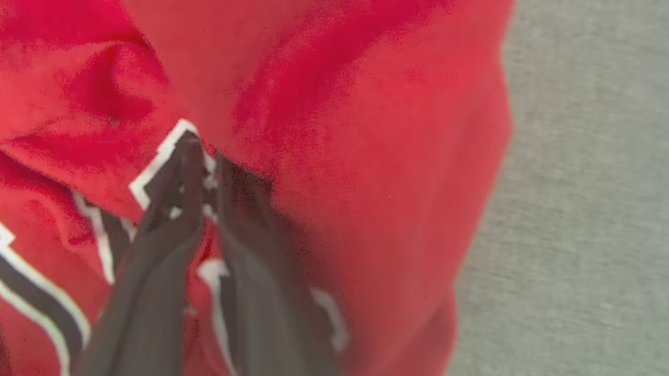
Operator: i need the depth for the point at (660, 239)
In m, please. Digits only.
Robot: 0.162
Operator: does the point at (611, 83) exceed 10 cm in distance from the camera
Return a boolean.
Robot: true
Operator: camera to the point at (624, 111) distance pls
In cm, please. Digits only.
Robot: 15.8
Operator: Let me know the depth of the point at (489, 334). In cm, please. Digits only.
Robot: 15.4
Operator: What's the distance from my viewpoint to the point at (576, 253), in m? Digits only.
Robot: 0.157
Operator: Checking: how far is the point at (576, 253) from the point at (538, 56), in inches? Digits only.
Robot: 2.3
